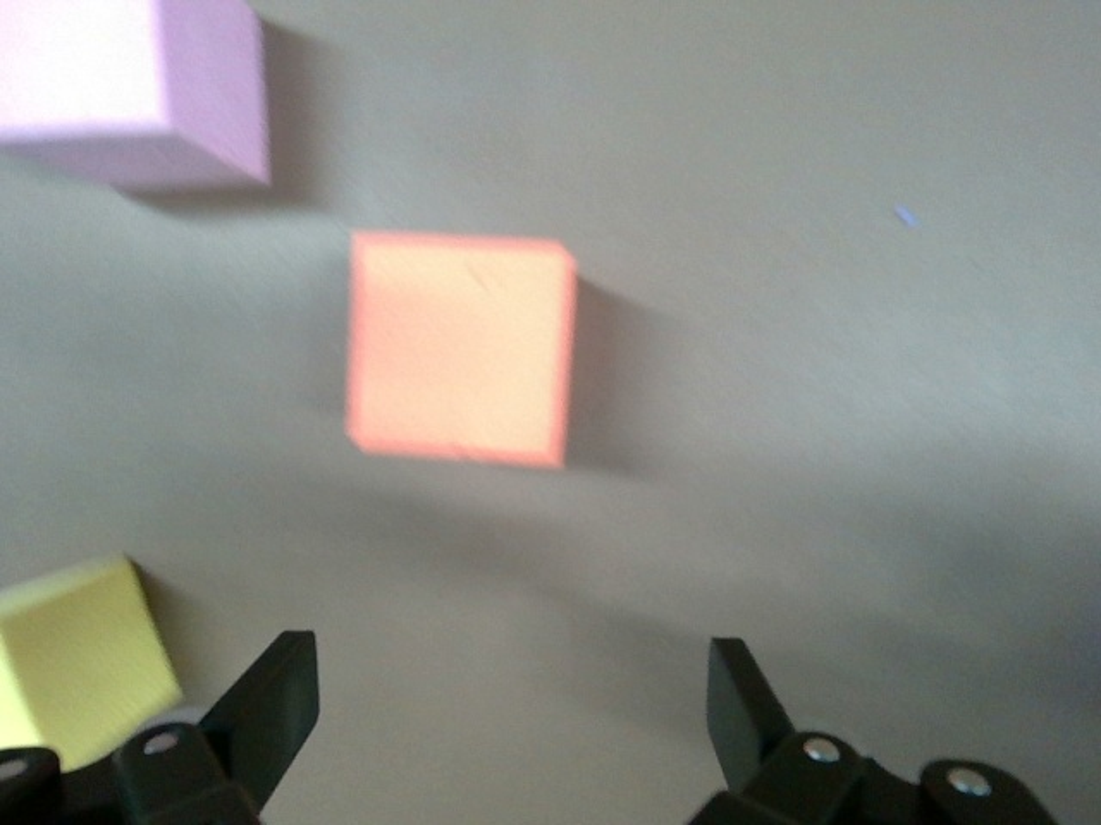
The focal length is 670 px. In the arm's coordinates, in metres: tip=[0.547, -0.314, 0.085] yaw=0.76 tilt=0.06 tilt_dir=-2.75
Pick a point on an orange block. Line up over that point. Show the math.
Orange block: pixel (460, 344)
Going straight down, the gripper lands at: (541, 565)
Offset right in the picture ≈ -0.017 m
Offset up in the picture ≈ 0.082 m
Picture right, in the arm's axes = (cos(yaw), sin(yaw)) = (cos(0.76), sin(0.76)) = (0.725, 0.689)
Picture up, in the arm's axes = (-sin(yaw), cos(yaw)) = (-0.689, 0.725)
Move = offset right × picture right + offset up × picture up = -0.017 × (0.725, 0.689) + 0.082 × (-0.689, 0.725) = (-0.069, 0.048) m
Target = tip + move = (0.547, -0.314) + (-0.069, 0.048) = (0.478, -0.266) m
Distance to move = √((-0.069)² + 0.048²) = 0.084 m
Lined up already (within 0.02 m)? 0.084 ≥ 0.02, so no
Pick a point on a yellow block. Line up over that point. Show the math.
Yellow block: pixel (86, 669)
Going straight down, the gripper lands at: (541, 565)
Offset right in the picture ≈ -0.159 m
Offset up in the picture ≈ -0.028 m
Picture right, in the arm's axes = (cos(yaw), sin(yaw)) = (cos(0.76), sin(0.76)) = (0.725, 0.689)
Picture up, in the arm's axes = (-sin(yaw), cos(yaw)) = (-0.689, 0.725)
Move = offset right × picture right + offset up × picture up = -0.159 × (0.725, 0.689) + (-0.028) × (-0.689, 0.725) = (-0.096, -0.130) m
Target = tip + move = (0.547, -0.314) + (-0.096, -0.130) = (0.451, -0.444) m
Distance to move = √((-0.096)² + (-0.130)²) = 0.162 m
Lined up already (within 0.02 m)? 0.162 ≥ 0.02, so no
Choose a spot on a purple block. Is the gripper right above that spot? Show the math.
Purple block: pixel (135, 95)
Going straight down, the gripper lands at: (541, 565)
Offset right in the picture ≈ -0.109 m
Offset up in the picture ≈ 0.155 m
Picture right, in the arm's axes = (cos(yaw), sin(yaw)) = (cos(0.76), sin(0.76)) = (0.725, 0.689)
Picture up, in the arm's axes = (-sin(yaw), cos(yaw)) = (-0.689, 0.725)
Move = offset right × picture right + offset up × picture up = -0.109 × (0.725, 0.689) + 0.155 × (-0.689, 0.725) = (-0.186, 0.037) m
Target = tip + move = (0.547, -0.314) + (-0.186, 0.037) = (0.361, -0.277) m
Distance to move = √((-0.186)² + 0.037²) = 0.190 m
Lined up (within 0.02 m)? 0.190 ≥ 0.02, so no
